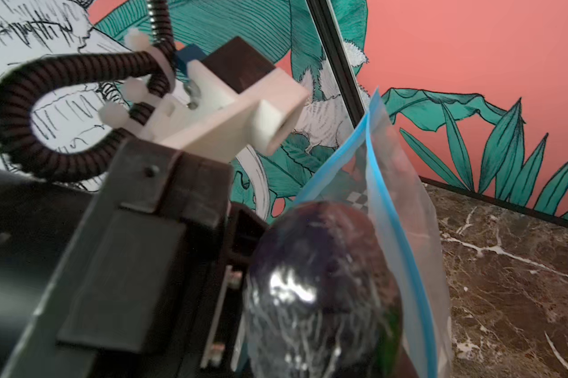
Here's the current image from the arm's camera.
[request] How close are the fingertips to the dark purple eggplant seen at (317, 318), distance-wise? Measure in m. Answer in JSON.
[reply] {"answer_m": 0.044}
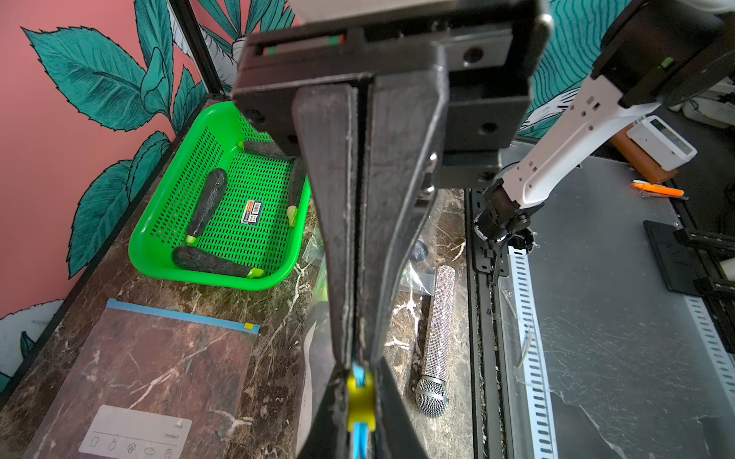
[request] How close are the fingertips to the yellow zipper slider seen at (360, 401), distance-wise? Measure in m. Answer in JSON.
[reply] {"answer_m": 0.018}
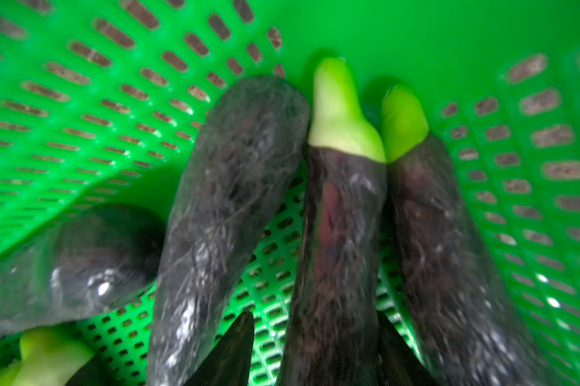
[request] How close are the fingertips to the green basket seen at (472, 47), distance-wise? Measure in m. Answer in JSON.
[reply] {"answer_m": 0.108}
